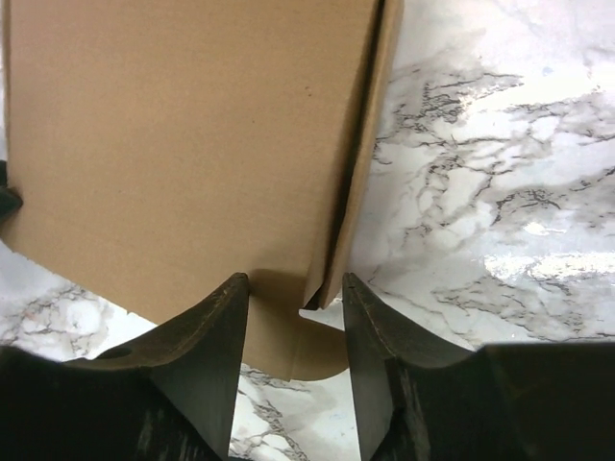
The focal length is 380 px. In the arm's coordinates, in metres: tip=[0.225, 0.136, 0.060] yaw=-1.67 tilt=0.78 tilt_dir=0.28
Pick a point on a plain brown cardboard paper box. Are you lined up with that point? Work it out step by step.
Plain brown cardboard paper box: at (188, 134)
Going straight down, the gripper lands at: (294, 282)
Gap right in the image: about -0.049 m
Gap up in the image: about 0.059 m
Image right, in the arm's axes = (cos(yaw), sin(yaw)) = (cos(-1.67), sin(-1.67)) = (-0.099, -0.995)
Image up, in the arm's axes = (-sin(yaw), cos(yaw)) = (0.995, -0.099)
Move = gap right * image right + gap up * image up = -0.049 * (-0.099, -0.995) + 0.059 * (0.995, -0.099) = (0.064, 0.043) m
Target = tip + move = (0.225, 0.136) + (0.064, 0.043) = (0.289, 0.179) m
Length of the move = sqrt(0.064^2 + 0.043^2) = 0.077 m
Lined up (within 0.02 m)? 0.077 >= 0.02, so no
